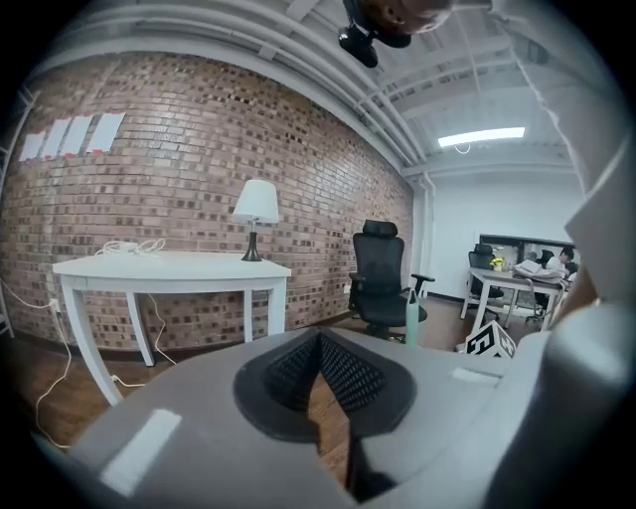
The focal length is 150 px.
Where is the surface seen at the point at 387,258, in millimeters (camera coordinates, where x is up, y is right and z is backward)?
(-51, 663, -1363)

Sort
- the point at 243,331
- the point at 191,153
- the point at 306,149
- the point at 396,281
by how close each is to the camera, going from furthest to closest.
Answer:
the point at 396,281 > the point at 306,149 > the point at 243,331 > the point at 191,153

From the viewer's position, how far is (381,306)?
1045mm

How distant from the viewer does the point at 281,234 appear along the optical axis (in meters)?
1.148

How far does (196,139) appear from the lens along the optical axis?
2.206 ft

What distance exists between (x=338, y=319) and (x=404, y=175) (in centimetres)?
286.0

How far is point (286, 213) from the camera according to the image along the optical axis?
115.5 centimetres

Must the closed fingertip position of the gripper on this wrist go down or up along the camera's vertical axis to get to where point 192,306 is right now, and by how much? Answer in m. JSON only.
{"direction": "down", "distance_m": 0.289}

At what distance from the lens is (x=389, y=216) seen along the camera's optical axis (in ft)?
7.346

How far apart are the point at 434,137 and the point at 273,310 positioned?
3555 millimetres

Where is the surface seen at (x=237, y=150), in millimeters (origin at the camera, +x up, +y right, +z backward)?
(725, -567, -856)

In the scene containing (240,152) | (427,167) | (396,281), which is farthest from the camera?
(427,167)

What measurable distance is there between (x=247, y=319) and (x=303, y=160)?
1358 mm

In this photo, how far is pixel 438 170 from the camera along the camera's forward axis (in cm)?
207.5

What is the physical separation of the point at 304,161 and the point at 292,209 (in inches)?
18.29

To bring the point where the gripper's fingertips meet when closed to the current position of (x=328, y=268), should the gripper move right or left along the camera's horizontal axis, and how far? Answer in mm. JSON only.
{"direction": "right", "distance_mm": 97}

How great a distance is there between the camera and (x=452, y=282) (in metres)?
2.357

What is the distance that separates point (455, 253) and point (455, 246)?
0.448 ft

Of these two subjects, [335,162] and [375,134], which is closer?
[335,162]

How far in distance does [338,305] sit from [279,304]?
4.019 ft

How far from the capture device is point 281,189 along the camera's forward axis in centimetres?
110.5

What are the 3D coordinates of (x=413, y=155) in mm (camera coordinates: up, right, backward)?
(1719, 1677, -2083)

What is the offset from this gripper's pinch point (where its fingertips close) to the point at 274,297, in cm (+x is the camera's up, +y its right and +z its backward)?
(-11.0, -16.7, -42.0)

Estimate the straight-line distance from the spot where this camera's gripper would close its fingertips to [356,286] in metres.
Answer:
1.075

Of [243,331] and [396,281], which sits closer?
[243,331]

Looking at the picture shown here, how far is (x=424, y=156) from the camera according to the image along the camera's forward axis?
2.050m

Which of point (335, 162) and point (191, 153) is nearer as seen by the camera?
point (191, 153)
